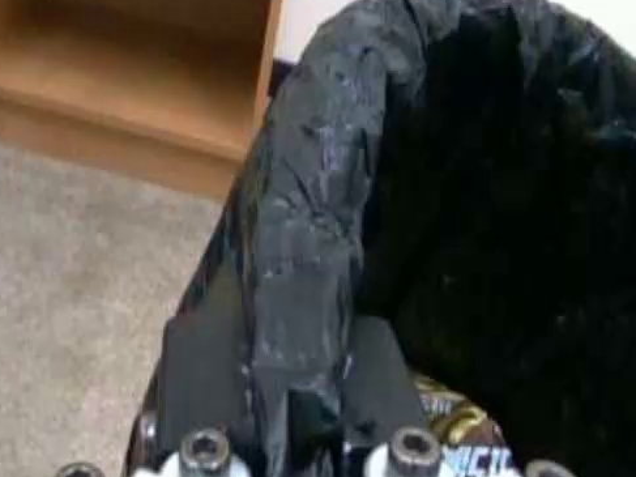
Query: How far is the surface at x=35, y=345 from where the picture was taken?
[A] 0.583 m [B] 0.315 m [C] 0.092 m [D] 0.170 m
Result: A
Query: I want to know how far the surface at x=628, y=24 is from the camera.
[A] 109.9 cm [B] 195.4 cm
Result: A
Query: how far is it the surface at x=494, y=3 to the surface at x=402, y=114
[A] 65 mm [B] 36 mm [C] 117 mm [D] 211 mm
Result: B
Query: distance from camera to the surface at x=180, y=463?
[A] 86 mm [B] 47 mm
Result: A
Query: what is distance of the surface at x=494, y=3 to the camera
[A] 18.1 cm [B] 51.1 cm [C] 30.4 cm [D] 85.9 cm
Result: A
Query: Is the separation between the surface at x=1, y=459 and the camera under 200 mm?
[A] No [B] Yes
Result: A
